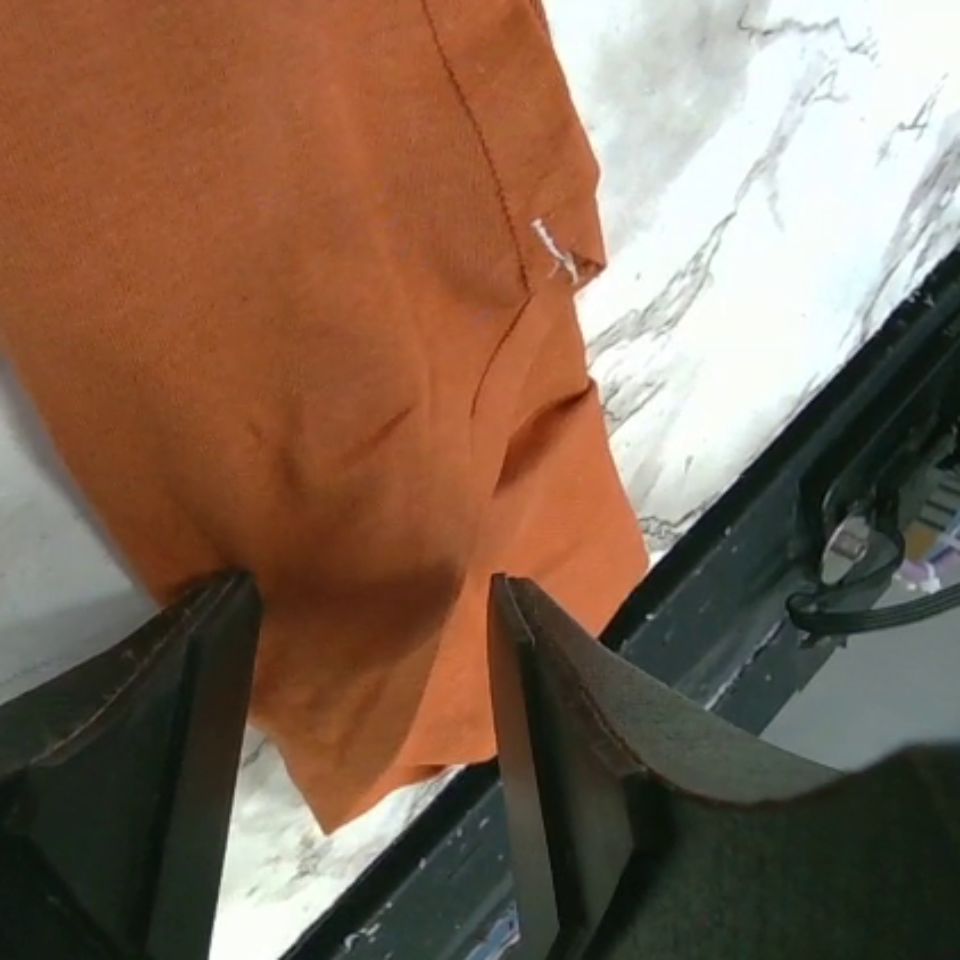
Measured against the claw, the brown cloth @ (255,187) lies left.
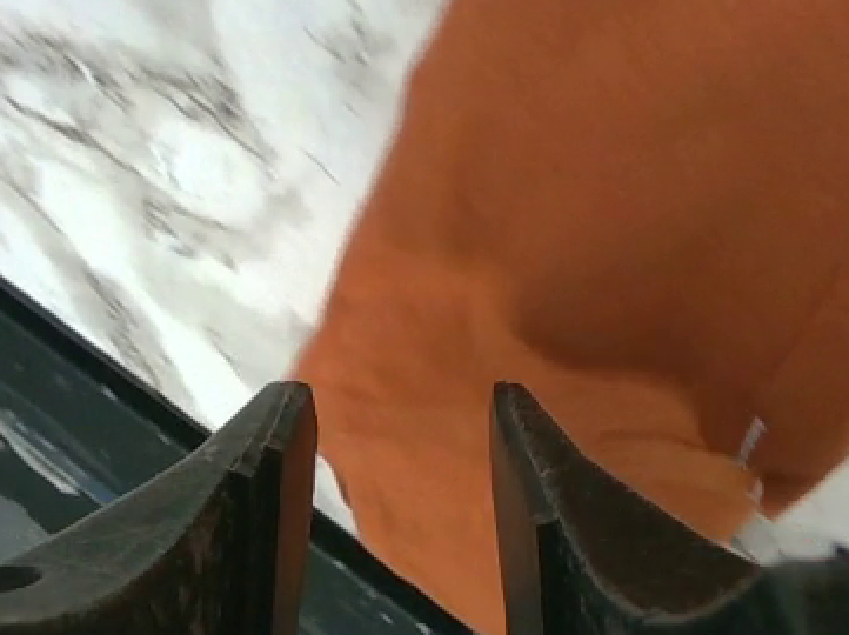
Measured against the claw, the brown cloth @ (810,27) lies right.
